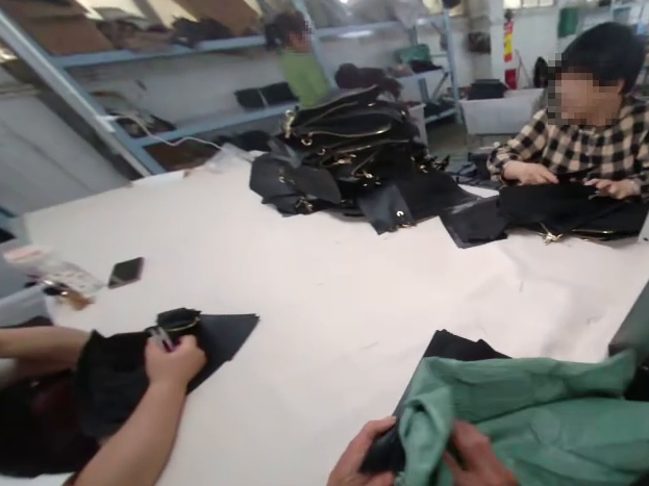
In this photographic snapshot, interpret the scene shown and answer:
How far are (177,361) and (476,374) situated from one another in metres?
0.601

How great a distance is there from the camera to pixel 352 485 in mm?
275

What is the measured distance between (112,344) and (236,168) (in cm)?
161.7

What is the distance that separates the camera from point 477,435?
9.68 inches

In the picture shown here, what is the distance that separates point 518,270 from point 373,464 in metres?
0.565

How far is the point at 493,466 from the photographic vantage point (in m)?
0.217

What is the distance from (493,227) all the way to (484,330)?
45.1 cm

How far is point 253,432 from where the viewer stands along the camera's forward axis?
596 millimetres

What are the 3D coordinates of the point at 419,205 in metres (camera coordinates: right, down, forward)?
(0.292, -0.165, 1.038)

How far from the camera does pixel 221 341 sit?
31.50 inches

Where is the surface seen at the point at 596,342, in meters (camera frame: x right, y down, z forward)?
(0.443, 0.216, 0.405)

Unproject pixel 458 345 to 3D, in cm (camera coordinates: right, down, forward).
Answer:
(18.5, 19.8, 42.6)

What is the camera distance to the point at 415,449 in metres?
0.220

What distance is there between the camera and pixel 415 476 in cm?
20.0

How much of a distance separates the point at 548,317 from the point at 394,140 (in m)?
0.809

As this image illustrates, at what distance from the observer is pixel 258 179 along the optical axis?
4.772 ft

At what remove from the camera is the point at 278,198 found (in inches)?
57.28
